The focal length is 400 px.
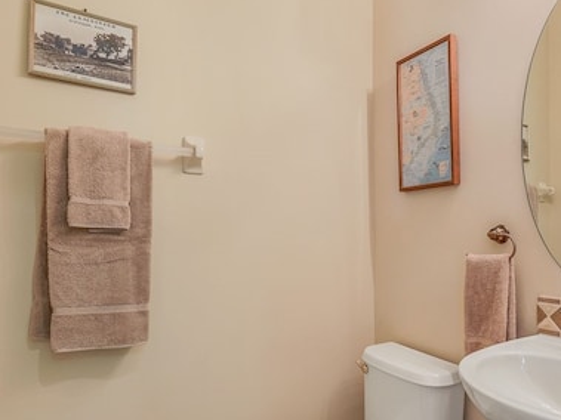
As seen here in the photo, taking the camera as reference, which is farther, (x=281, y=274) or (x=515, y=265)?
(x=281, y=274)

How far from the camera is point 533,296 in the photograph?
105cm

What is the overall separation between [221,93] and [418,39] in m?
0.78

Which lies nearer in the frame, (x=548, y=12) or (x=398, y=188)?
(x=548, y=12)

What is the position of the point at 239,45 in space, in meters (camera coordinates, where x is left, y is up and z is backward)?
(0.13, 0.59, -1.56)

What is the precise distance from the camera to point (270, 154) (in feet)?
5.20

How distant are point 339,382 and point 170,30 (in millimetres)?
1460

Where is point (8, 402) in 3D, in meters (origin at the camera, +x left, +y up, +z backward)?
(0.73, -0.54, -1.23)

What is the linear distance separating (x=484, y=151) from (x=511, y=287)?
0.45m

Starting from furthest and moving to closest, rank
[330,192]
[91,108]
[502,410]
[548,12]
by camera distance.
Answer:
[330,192] → [91,108] → [548,12] → [502,410]

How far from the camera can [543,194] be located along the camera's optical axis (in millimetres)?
1050

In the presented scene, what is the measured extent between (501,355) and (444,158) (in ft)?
2.30

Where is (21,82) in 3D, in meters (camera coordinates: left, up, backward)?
(0.70, 0.35, -1.31)

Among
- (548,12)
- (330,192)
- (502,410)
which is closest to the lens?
(502,410)

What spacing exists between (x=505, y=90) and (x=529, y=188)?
0.32 meters

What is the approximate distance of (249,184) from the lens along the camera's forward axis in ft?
5.07

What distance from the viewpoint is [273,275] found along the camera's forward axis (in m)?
1.56

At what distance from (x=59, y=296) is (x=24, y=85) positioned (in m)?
0.60

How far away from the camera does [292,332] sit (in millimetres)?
1572

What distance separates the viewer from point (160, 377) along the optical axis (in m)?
1.38

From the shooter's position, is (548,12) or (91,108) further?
(91,108)

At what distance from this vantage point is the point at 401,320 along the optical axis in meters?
1.57

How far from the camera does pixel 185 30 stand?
4.89ft
